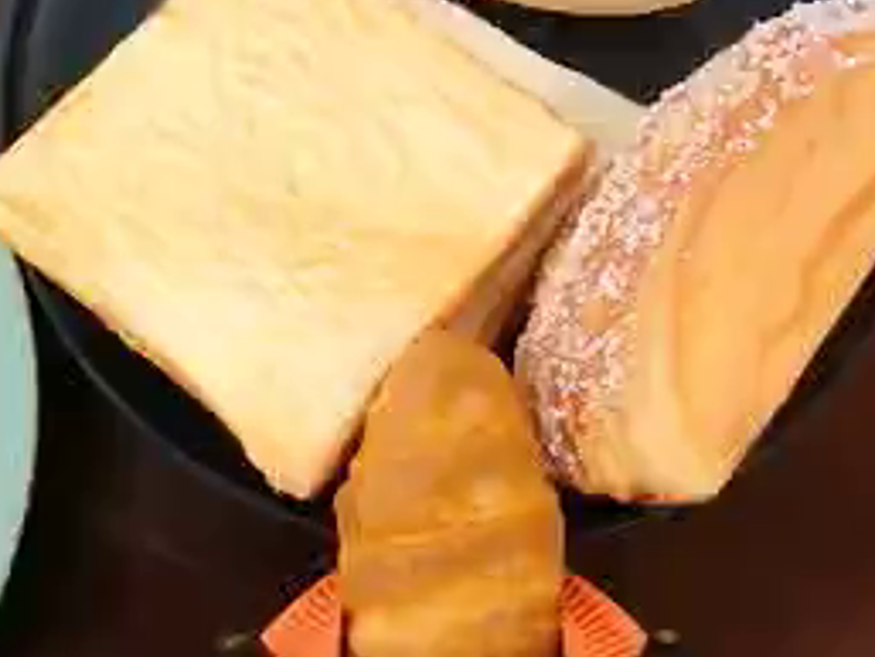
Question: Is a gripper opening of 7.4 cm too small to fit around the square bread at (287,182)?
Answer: yes

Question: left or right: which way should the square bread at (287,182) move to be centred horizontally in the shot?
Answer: right

